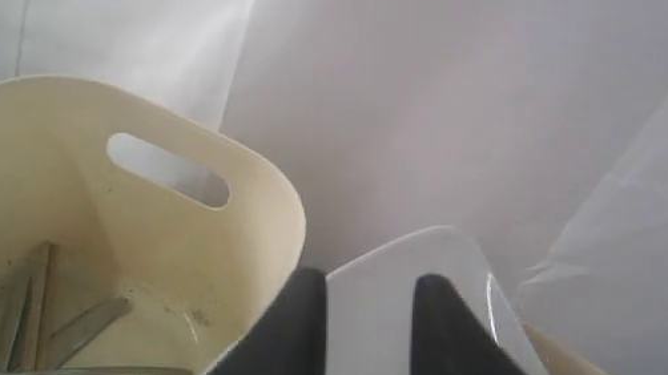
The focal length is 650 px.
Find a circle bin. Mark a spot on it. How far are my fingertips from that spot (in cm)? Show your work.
Where the fingertips would meet: at (371, 318), depth ≈ 12.0 cm
Circle bin: at (200, 269), depth ≈ 40.6 cm
Forward = object depth - fingertip depth = 40.6 - 12.0 = 28.6 cm
Right of the fingertips ≈ -10.7 cm
Down from the fingertips ≈ 4.5 cm
Straight-line distance = √(forward² + right² + down²) = √(28.6² + (-10.7)² + 4.5²) = 30.9 cm
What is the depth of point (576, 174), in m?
0.41
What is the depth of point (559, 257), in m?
0.45
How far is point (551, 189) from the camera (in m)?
0.42
